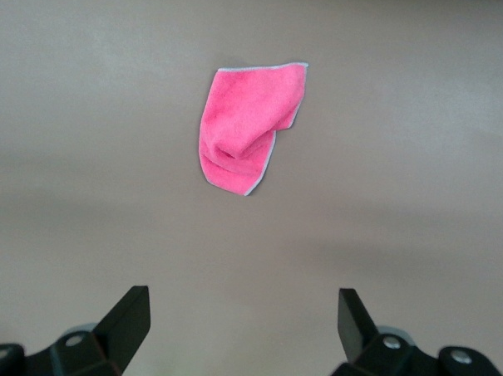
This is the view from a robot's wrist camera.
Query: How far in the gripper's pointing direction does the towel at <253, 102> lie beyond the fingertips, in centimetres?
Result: ~39.6 centimetres
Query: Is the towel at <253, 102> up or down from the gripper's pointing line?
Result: up
